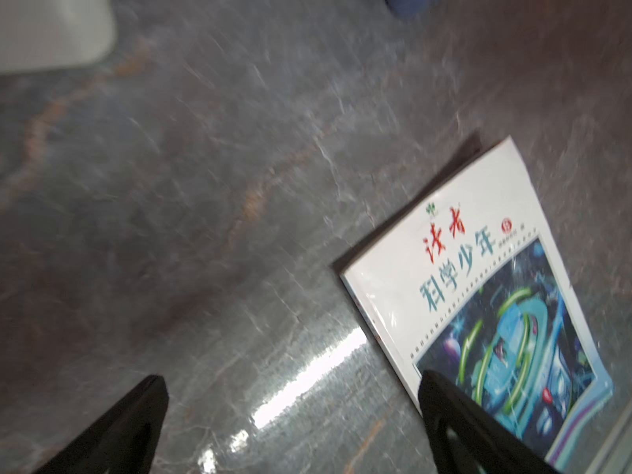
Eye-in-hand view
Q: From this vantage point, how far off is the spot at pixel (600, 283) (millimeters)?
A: 315 mm.
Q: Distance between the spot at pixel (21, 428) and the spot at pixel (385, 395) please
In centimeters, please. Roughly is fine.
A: 20 cm.
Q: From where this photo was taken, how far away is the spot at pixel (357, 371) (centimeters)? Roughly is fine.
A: 19 cm.
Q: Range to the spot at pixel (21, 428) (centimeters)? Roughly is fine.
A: 11 cm.
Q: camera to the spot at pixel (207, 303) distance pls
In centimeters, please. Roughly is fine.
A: 15 cm.
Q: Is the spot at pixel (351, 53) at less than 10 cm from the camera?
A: No.
